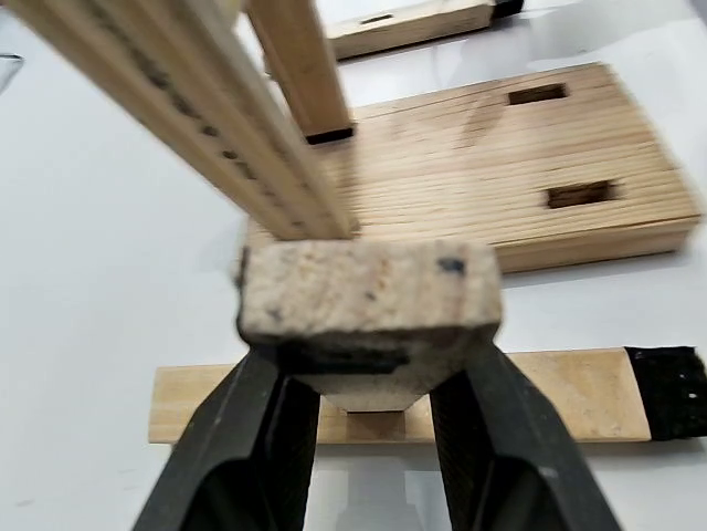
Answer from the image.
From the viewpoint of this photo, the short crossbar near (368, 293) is 0.050 m away.
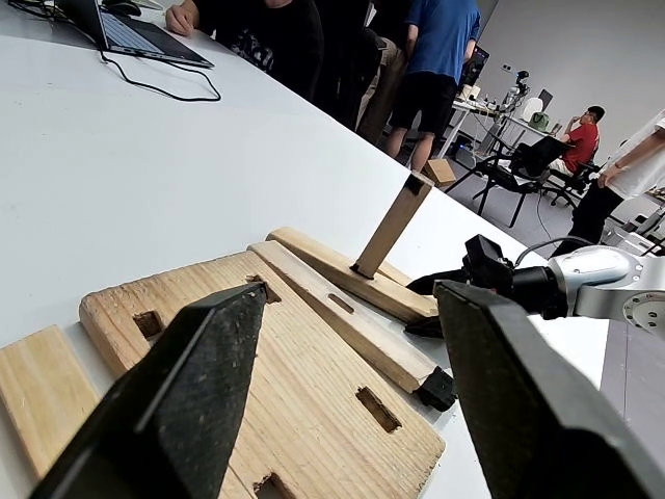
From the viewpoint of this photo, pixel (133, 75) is 0.571 m away.
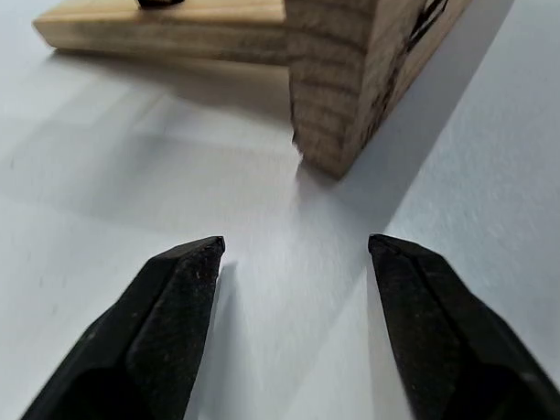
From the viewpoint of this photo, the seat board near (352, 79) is 0.086 m away.
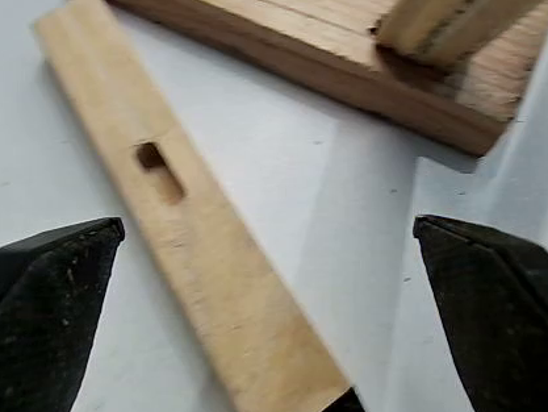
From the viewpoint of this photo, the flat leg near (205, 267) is 0.136 m away.
